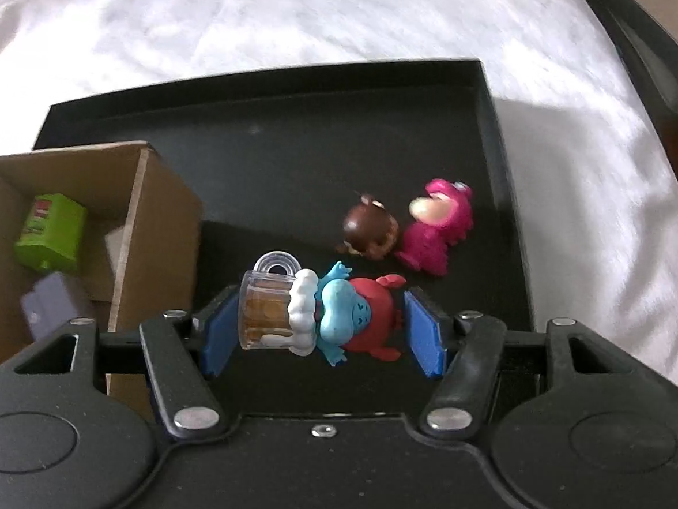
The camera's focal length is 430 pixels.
If I'm looking through this camera, how far away is the brown-haired doll, in millimetres? No need to be exact. Number only.
263
how wide would u say the brown-haired doll is
(in millimetres) No need to be exact. Number only.
35
which one is more distant the black tray near <278, 150> or the pink figurine near <441, 213>
black tray
